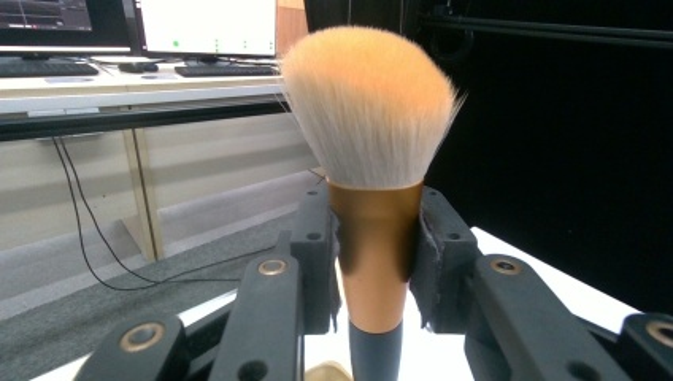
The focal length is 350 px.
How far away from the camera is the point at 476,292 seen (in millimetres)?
69

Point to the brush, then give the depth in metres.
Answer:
[373,238], 0.088 metres

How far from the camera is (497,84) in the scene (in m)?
1.03

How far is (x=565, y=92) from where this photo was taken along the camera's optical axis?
35.35 inches

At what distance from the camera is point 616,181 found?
2.797 ft

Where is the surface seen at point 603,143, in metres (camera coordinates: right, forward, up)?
(0.668, 0.855, 0.118)

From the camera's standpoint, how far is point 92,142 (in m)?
1.11

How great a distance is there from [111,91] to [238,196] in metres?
0.80

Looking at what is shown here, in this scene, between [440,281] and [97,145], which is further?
[97,145]

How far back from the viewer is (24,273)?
122.7 cm

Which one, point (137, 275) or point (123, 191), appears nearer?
point (123, 191)

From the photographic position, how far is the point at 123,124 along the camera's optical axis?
2.674ft

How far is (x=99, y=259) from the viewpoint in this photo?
1315mm

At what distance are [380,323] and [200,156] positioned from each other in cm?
141.4

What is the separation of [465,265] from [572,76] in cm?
103.5

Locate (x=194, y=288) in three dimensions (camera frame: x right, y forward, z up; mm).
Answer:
(-551, 1327, -377)

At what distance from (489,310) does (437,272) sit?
1.5cm

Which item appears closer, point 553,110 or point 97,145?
point 553,110
